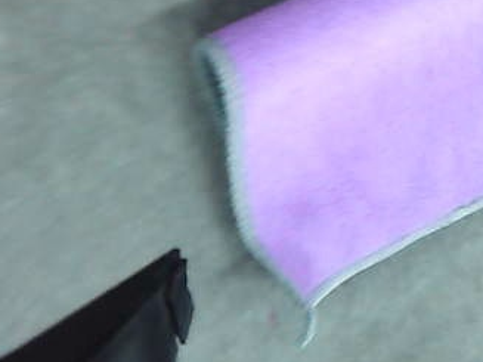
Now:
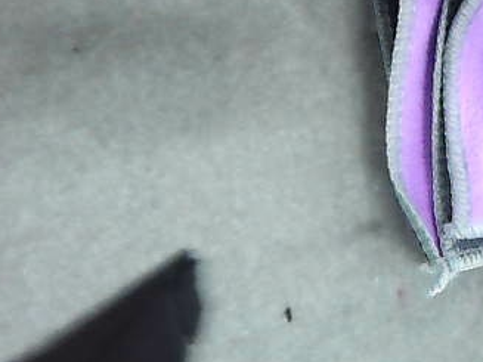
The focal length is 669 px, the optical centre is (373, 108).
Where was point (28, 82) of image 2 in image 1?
out of view
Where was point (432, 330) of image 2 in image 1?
[306, 332]
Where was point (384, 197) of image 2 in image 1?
[242, 244]
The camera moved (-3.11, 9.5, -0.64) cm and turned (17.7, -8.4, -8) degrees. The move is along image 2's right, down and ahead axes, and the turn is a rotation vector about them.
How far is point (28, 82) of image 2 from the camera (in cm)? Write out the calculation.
Match in image 1: out of view, so can't triangulate
Estimated depth ≈ 20.0 cm
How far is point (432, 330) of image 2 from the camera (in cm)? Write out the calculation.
Match in image 1: (306, 332)
Lens distortion: small
Corrected for the turn = (306, 332) rotated by (-17.7, 8.4, 8) degrees = (350, 587)
Parallax in y = 587 − 330 = 257 px
Pixels from centre = 587 − 108 = 479 px
Depth = (focal length × move down − pixels from centre × move ahead) / parallax = (669 × 9.5 − 479 × (-0.64)) / 257 = (6355.5 − (-306.56)) / 257 = 6662.06 / 257 = 25.9 cm
